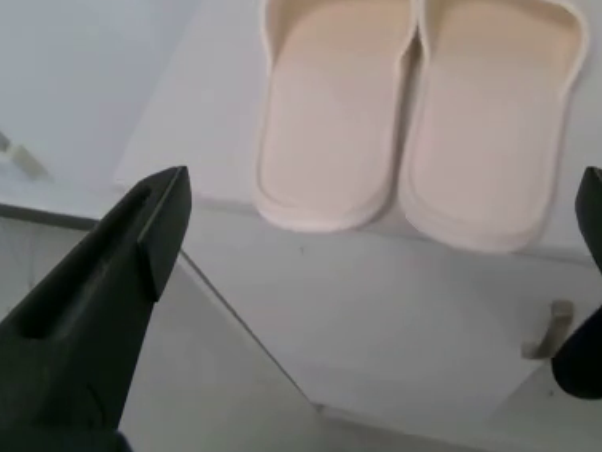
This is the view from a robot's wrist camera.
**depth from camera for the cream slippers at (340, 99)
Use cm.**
The camera is separated from the cream slippers at (340, 99) by 31.5 cm.

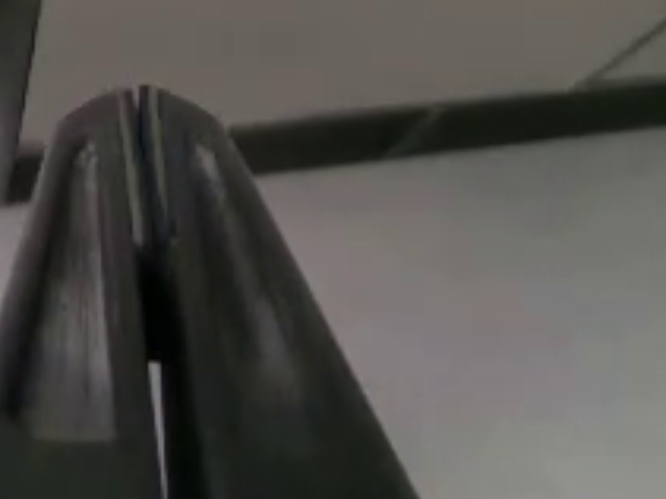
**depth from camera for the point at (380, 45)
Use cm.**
The camera is separated from the point at (380, 45) by 91.1 cm.

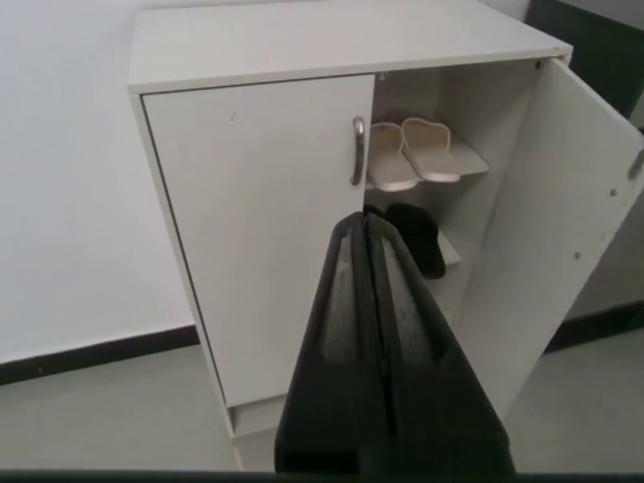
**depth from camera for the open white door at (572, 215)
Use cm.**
The camera is separated from the open white door at (572, 215) by 60.7 cm.

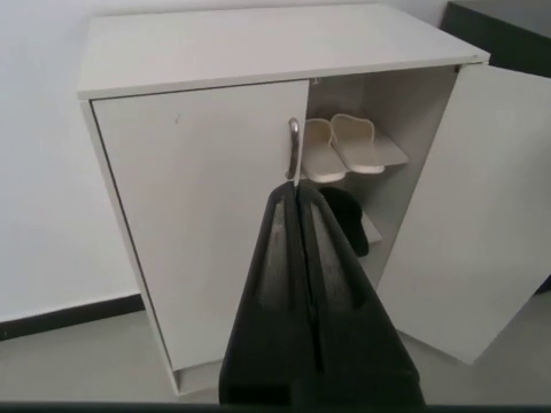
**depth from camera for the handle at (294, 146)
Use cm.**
The camera is separated from the handle at (294, 146) by 53.7 cm.

